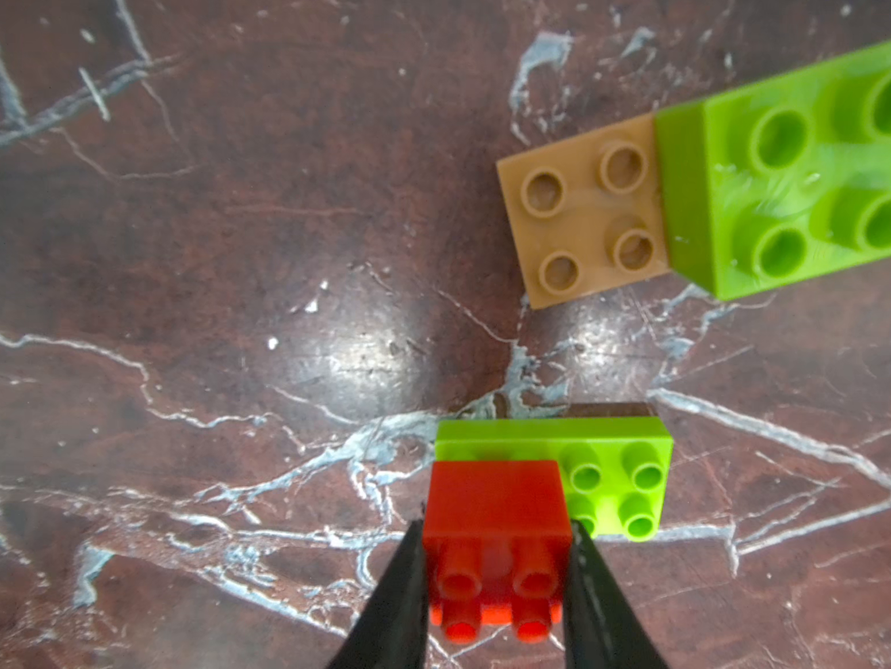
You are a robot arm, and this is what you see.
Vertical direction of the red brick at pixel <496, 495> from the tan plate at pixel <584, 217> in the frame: down
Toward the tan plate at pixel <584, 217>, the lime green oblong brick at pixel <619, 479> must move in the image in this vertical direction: up.
